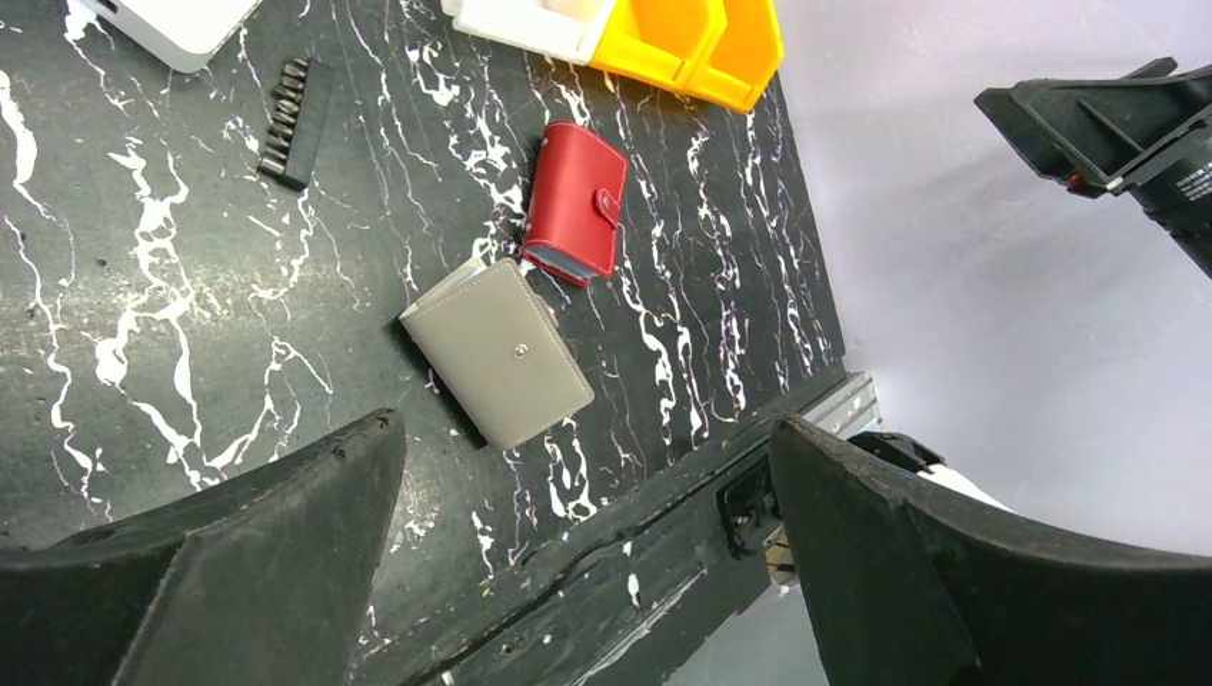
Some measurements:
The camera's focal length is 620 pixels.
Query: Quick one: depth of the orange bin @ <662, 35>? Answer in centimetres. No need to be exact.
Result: 56
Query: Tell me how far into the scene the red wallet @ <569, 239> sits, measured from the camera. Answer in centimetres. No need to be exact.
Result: 44
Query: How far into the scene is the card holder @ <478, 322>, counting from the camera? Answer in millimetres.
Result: 364
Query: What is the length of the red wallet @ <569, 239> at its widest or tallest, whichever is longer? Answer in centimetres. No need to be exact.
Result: 11
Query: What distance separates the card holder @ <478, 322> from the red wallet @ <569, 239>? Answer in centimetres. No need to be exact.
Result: 11
